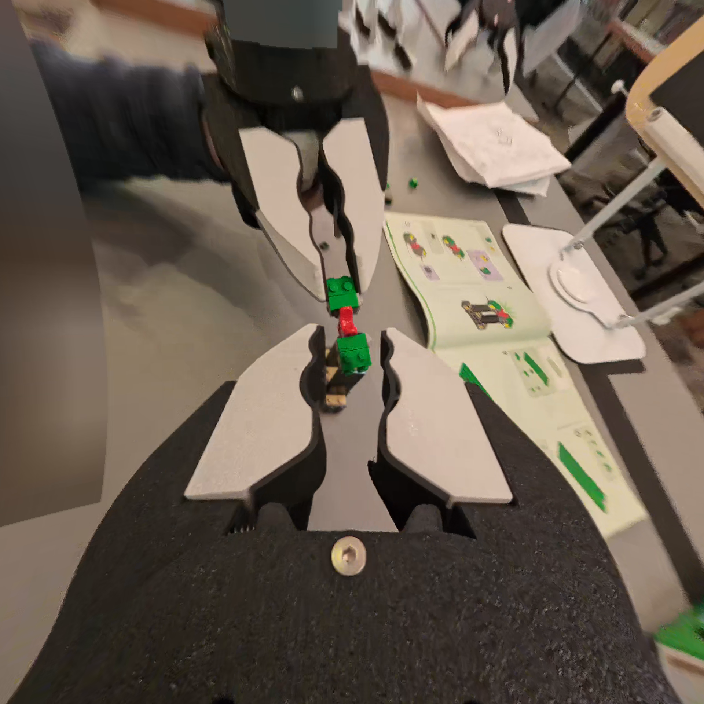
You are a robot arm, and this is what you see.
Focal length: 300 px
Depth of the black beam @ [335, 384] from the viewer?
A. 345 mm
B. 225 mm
B
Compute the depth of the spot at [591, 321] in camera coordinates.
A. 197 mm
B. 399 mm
B
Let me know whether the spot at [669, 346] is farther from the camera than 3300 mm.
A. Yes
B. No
B
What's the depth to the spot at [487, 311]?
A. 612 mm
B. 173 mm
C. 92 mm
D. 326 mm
D
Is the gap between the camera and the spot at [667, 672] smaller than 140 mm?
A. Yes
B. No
B
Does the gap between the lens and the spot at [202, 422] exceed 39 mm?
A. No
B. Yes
B
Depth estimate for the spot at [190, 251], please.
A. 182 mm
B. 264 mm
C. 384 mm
B
